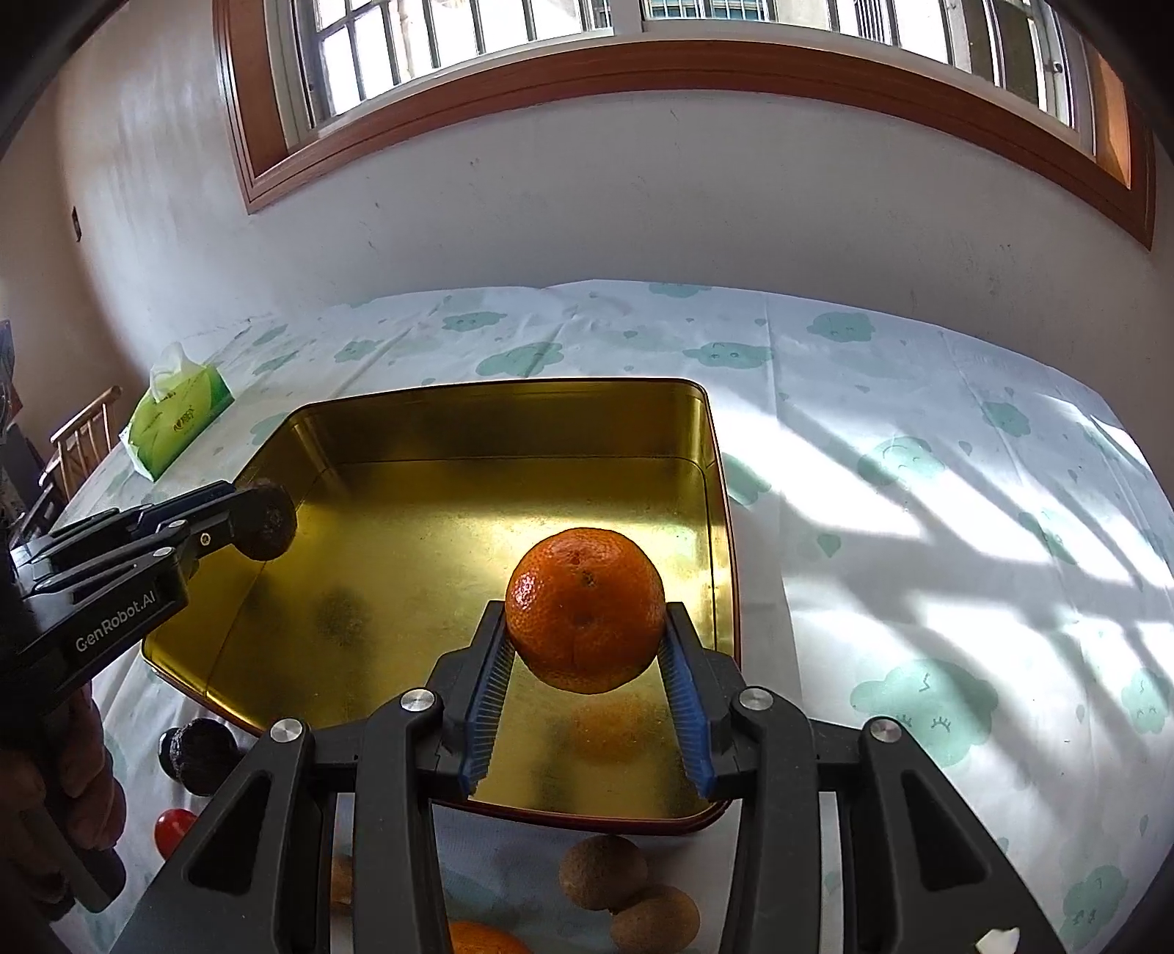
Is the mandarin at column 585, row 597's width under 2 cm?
Nope.
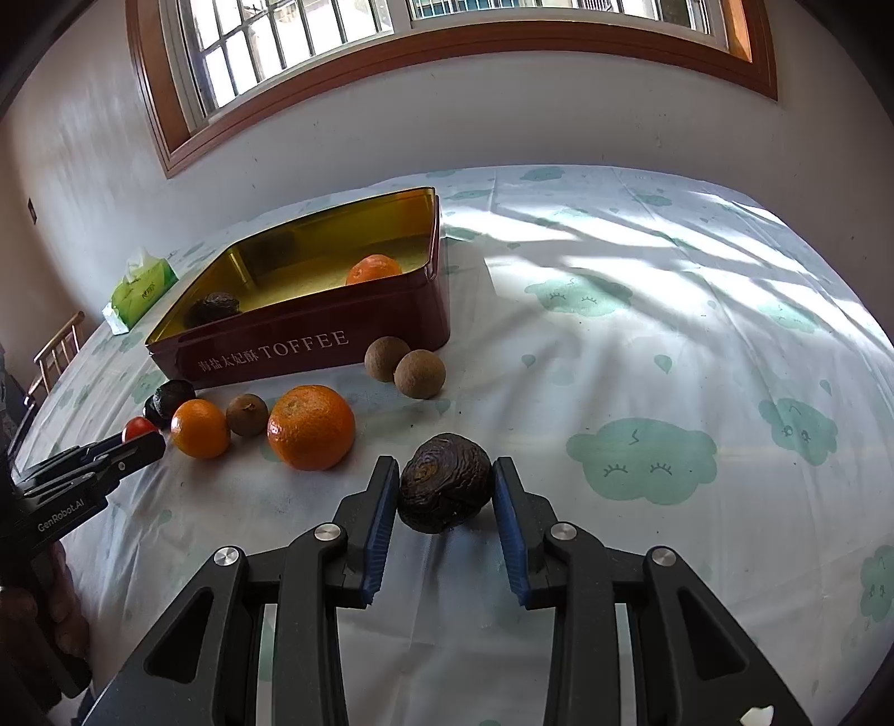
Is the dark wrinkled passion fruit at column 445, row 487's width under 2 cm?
Nope.
